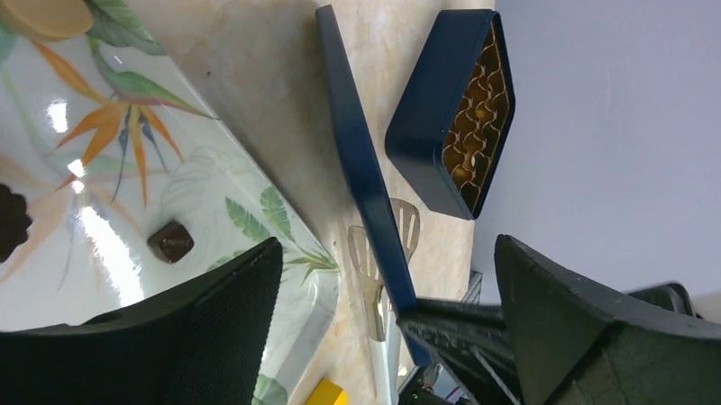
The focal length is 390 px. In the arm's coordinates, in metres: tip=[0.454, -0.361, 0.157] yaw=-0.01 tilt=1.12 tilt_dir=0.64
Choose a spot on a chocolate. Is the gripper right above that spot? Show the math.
Chocolate: at (170, 243)
Going straight down, the gripper lands at: (192, 195)
Error right in the picture ≈ -0.020 m
Error up in the picture ≈ -0.019 m
Picture right, in the arm's axes = (cos(yaw), sin(yaw)) = (cos(-0.01), sin(-0.01)) = (1.000, -0.010)
Picture up, in the arm's axes = (-sin(yaw), cos(yaw)) = (0.010, 1.000)
Move = error right × picture right + error up × picture up = -0.020 × (1.000, -0.010) + (-0.019) × (0.010, 1.000) = (-0.020, -0.019) m
Target = tip + move = (0.454, -0.361) + (-0.020, -0.019) = (0.434, -0.380) m
Distance to move = √((-0.020)² + (-0.019)²) = 0.028 m
Lined up (within 0.02 m)? 0.028 ≥ 0.02, so no
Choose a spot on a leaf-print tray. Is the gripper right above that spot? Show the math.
Leaf-print tray: at (123, 158)
Going straight down, the gripper lands at: (192, 195)
Error right in the picture ≈ -0.032 m
Error up in the picture ≈ 0.027 m
Picture right, in the arm's axes = (cos(yaw), sin(yaw)) = (cos(-0.01), sin(-0.01)) = (1.000, -0.010)
Picture up, in the arm's axes = (-sin(yaw), cos(yaw)) = (0.010, 1.000)
Move = error right × picture right + error up × picture up = -0.032 × (1.000, -0.010) + 0.027 × (0.010, 1.000) = (-0.032, 0.027) m
Target = tip + move = (0.454, -0.361) + (-0.032, 0.027) = (0.422, -0.334) m
Distance to move = √((-0.032)² + 0.027²) = 0.042 m
Lined up (within 0.02 m)? 0.042 ≥ 0.02, so no
